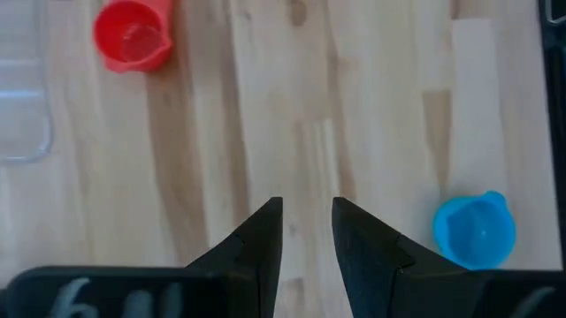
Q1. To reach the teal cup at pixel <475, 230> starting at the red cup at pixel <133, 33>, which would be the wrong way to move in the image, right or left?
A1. left

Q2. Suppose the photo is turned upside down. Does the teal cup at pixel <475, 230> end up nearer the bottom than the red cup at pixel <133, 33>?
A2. no

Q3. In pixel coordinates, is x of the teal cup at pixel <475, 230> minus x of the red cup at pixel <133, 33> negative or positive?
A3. positive

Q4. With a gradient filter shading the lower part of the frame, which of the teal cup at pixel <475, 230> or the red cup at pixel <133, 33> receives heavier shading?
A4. the teal cup

